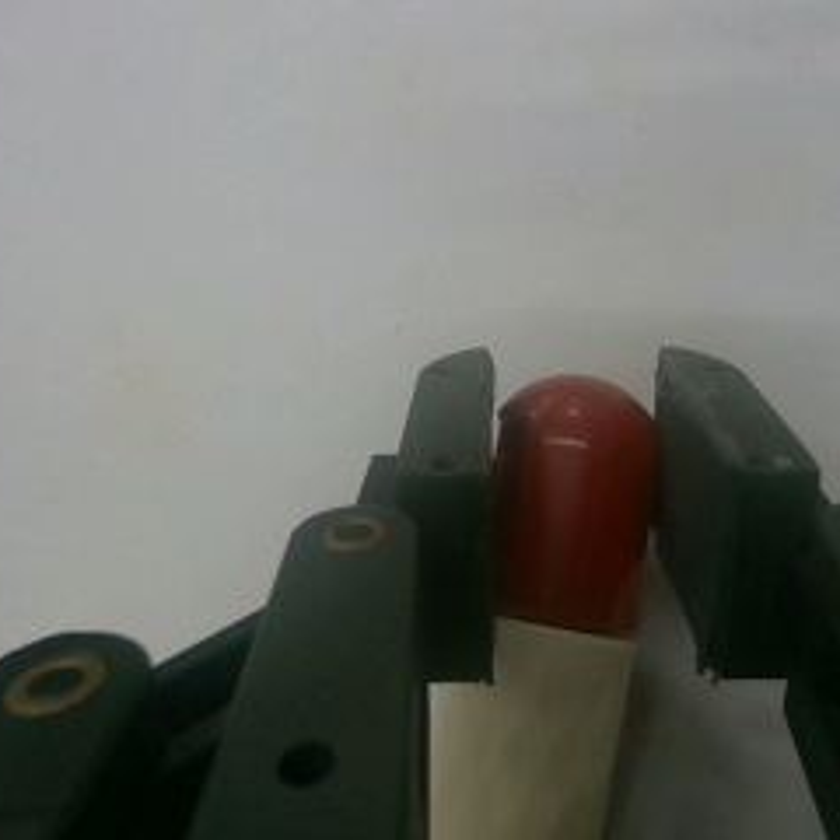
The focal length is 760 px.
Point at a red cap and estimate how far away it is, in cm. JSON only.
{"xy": [575, 453], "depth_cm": 9.1}
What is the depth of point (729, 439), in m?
0.08
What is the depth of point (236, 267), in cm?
16.1
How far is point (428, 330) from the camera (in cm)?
14.2
